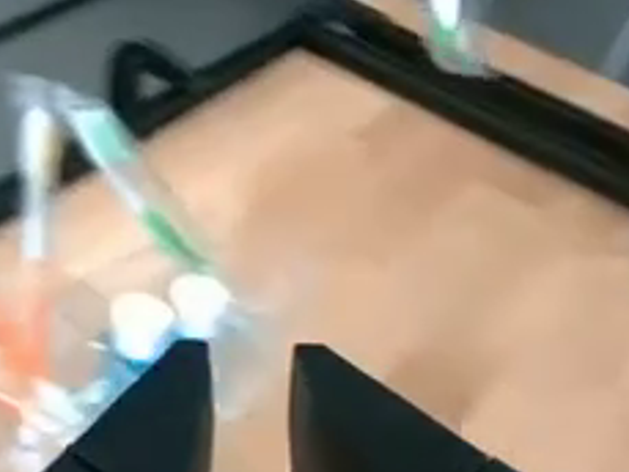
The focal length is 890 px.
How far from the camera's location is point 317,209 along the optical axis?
620mm

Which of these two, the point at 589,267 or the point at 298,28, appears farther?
the point at 298,28

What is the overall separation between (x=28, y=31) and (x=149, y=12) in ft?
1.242

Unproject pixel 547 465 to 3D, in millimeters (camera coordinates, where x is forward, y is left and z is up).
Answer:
(499, -120, -121)

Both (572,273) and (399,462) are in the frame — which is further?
(572,273)

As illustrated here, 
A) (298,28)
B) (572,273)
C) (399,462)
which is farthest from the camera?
(298,28)

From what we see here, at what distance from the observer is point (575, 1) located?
3.134m

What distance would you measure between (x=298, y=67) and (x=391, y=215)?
191 millimetres

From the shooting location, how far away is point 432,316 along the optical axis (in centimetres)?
56.7

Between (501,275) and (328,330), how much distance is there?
0.454 ft

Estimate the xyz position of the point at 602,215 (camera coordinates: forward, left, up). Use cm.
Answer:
(69.0, -20.4, 1.5)

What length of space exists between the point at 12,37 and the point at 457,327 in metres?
2.054

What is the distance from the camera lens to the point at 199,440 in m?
0.077

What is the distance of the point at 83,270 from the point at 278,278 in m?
0.121

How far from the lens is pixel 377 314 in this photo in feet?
1.829

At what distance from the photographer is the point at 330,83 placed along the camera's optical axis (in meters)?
0.751

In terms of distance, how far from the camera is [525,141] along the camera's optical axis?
0.722m

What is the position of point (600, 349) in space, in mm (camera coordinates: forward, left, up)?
(577, -169, -69)

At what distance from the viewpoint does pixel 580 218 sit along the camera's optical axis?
2.234ft

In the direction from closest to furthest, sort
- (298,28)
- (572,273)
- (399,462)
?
(399,462)
(572,273)
(298,28)

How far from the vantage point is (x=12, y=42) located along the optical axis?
2283 millimetres

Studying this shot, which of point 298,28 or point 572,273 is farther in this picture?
point 298,28

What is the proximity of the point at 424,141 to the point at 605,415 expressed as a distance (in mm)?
262
